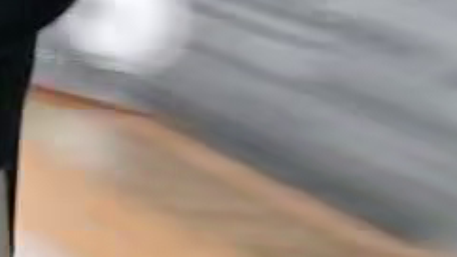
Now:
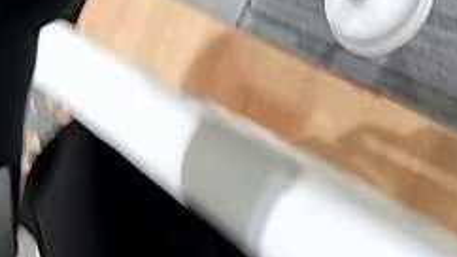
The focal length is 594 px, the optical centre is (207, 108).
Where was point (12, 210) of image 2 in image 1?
on the gripper
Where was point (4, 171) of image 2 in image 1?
on the gripper
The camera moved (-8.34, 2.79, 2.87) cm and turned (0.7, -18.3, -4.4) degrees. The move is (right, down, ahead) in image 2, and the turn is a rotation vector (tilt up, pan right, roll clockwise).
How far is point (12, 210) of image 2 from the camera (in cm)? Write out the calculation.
Same point in image 1: it moves with the camera, so can't triangulate
Depth ~ 7.7 cm
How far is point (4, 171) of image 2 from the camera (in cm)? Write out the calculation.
Same point in image 1: it moves with the camera, so can't triangulate
Depth ~ 7.2 cm
